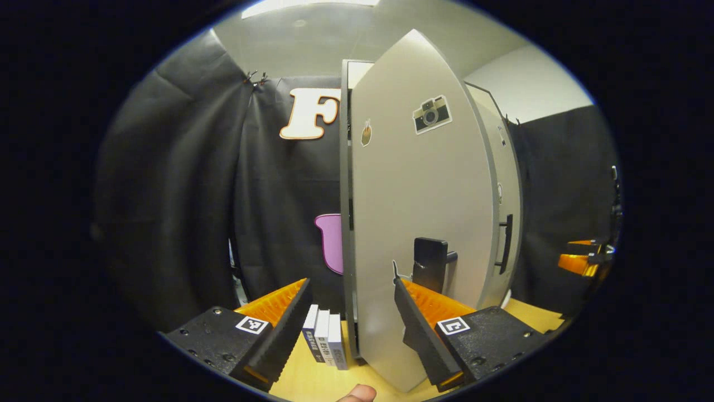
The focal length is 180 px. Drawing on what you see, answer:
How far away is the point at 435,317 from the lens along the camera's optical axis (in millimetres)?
78

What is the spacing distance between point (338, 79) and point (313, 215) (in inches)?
29.40

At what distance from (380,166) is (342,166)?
99 millimetres

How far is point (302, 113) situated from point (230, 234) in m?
0.629

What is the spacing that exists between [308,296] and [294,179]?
615 millimetres

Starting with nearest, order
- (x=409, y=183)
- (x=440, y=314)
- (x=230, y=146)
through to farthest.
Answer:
(x=440, y=314)
(x=409, y=183)
(x=230, y=146)

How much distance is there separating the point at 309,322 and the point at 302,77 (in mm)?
1137

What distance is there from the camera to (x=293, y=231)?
66.9 centimetres

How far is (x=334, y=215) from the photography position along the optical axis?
0.694 metres

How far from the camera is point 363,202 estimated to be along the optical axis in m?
0.303

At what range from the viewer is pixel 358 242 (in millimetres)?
318

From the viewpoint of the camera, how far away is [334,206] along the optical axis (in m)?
0.697

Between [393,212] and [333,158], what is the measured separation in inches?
20.41

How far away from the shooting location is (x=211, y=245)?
42.9 cm

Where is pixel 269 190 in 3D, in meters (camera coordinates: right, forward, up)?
(-0.346, 0.645, 0.061)

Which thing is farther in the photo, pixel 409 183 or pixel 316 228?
pixel 316 228

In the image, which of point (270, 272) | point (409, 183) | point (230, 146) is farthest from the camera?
point (270, 272)

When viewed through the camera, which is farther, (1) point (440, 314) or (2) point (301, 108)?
(2) point (301, 108)

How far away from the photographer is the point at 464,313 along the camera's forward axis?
0.240 feet

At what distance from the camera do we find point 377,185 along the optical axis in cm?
26.7

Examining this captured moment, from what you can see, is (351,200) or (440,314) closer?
(440,314)

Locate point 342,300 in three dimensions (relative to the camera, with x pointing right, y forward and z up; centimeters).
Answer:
(-6.2, 69.1, -48.9)

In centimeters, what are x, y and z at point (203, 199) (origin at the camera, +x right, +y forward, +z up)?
(-48.1, 40.9, 1.5)
